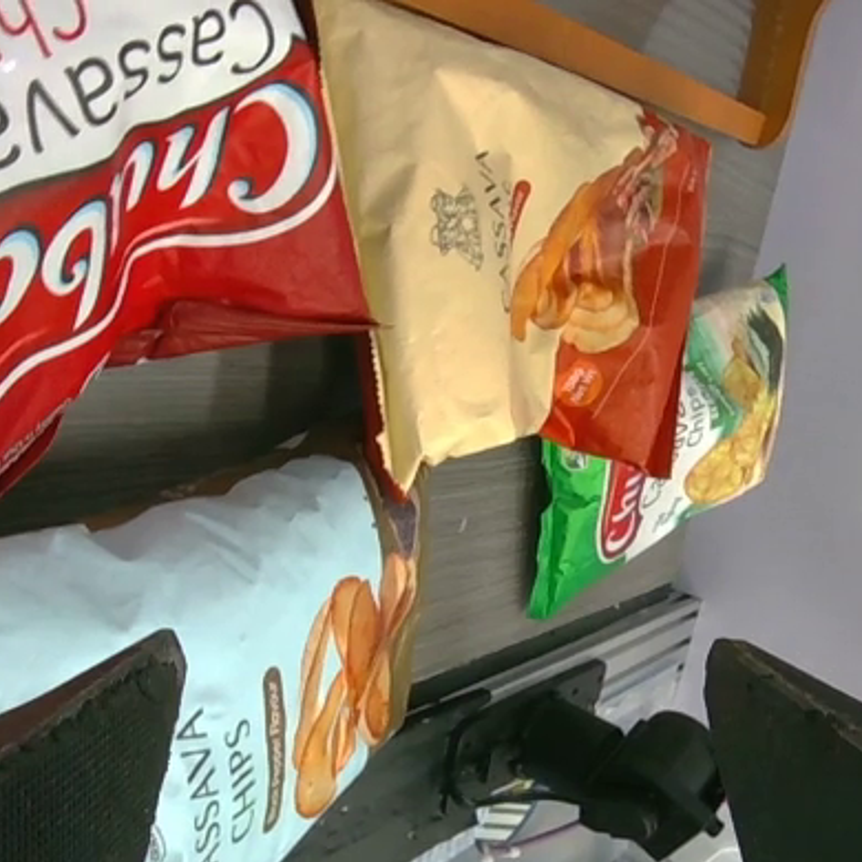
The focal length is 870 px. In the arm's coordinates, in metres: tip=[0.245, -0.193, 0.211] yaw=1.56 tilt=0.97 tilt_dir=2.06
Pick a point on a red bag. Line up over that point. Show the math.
Red bag: pixel (23, 197)
Spot straight below the gripper: (22, 452)
Gap right in the picture ≈ 0.000 m
Gap up in the picture ≈ 0.065 m
Picture right, in the arm's axes = (cos(yaw), sin(yaw)) = (cos(1.56), sin(1.56)) = (0.011, 1.000)
Picture up, in the arm's axes = (-sin(yaw), cos(yaw)) = (-1.000, 0.011)
Move = gap right × picture right + gap up × picture up = 0.000 × (0.011, 1.000) + 0.065 × (-1.000, 0.011) = (-0.065, 0.001) m
Target = tip + move = (0.245, -0.193) + (-0.065, 0.001) = (0.180, -0.192) m
Distance to move = √((-0.065)² + 0.001²) = 0.065 m
Lined up before moving (within 0.02 m)? 0.065 ≥ 0.02, so no
